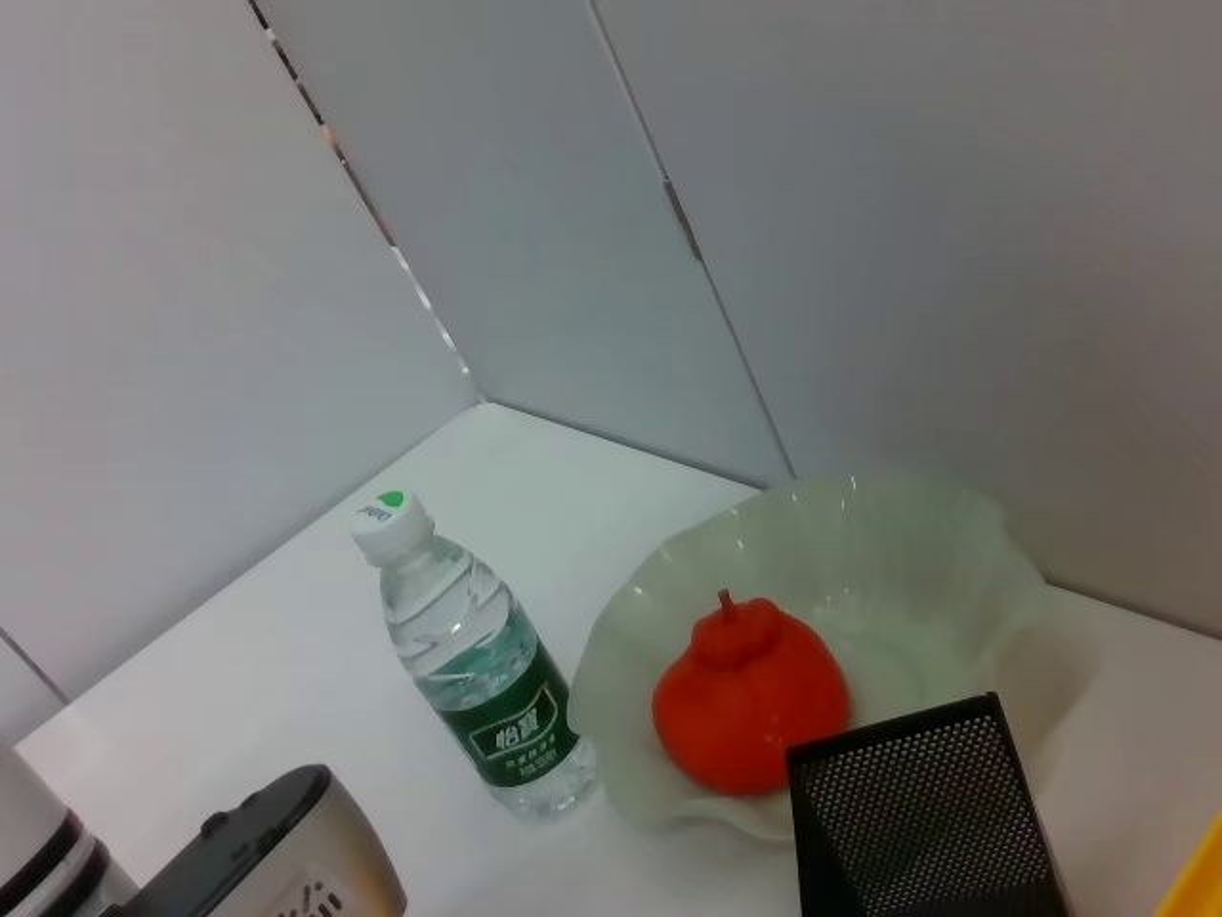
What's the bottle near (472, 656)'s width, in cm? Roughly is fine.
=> approximately 6 cm
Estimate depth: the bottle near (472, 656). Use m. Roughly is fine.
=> approximately 0.51 m
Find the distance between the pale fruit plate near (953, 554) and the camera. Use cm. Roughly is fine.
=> approximately 53 cm
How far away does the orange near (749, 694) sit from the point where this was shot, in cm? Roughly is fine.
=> approximately 50 cm
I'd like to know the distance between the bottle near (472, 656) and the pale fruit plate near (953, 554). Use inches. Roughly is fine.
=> approximately 9 in
